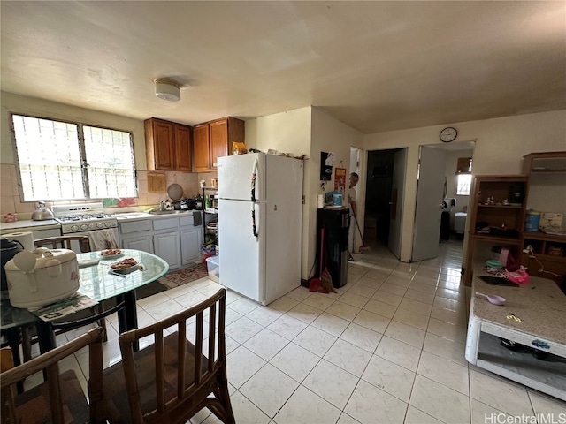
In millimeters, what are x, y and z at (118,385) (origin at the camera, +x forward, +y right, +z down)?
(1065, -774, 815)

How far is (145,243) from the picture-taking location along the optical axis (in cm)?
329

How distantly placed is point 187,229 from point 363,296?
9.42 ft

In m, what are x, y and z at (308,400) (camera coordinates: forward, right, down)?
(1.50, 0.17, 1.25)

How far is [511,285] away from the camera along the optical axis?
2277 millimetres

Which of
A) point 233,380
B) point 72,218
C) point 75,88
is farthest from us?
point 72,218

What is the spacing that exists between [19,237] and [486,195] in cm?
495

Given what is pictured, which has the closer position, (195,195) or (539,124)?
(539,124)

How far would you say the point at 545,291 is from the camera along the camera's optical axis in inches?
84.4

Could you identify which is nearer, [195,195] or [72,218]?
[72,218]

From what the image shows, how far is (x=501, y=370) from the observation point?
1.66 m

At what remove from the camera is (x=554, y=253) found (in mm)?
2719

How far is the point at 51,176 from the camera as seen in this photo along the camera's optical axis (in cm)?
296

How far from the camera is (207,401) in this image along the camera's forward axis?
1138 mm

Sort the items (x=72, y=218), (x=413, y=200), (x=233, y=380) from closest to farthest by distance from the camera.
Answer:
(x=233, y=380) → (x=72, y=218) → (x=413, y=200)

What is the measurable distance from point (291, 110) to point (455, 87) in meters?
1.77

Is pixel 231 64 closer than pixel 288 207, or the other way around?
pixel 231 64

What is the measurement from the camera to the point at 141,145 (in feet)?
12.1

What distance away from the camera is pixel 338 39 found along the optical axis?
1.54 m

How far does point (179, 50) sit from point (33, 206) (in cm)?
283

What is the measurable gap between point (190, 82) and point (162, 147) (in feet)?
5.85

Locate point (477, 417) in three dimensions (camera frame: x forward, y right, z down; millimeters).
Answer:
(1399, 1196, 1267)

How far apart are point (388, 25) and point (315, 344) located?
2446 mm
